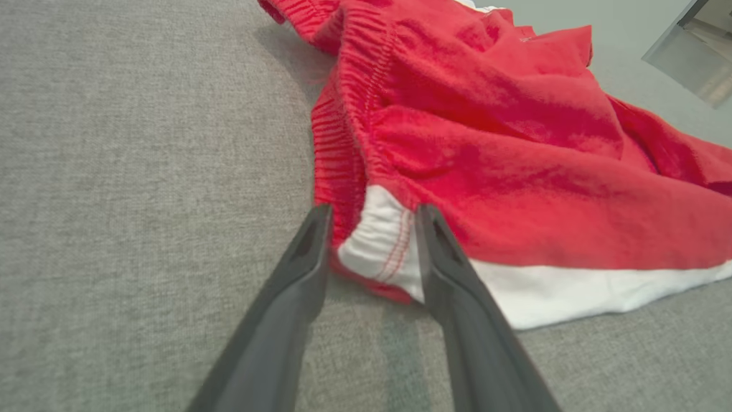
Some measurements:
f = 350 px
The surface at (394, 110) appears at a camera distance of 5 inches.
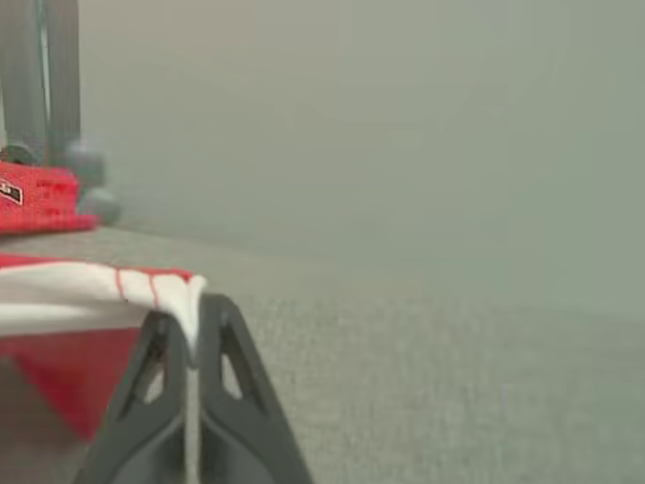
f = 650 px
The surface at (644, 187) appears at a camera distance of 25 inches.
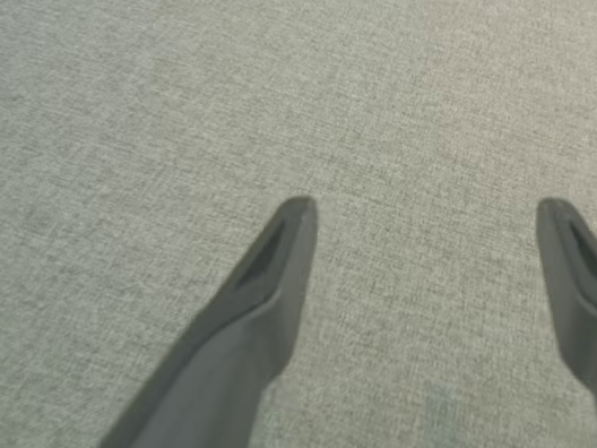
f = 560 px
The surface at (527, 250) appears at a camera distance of 7 inches.
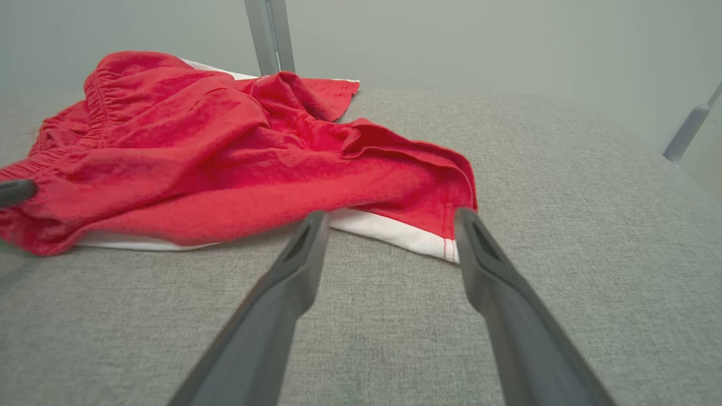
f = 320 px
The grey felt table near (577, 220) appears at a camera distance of 8 inches.
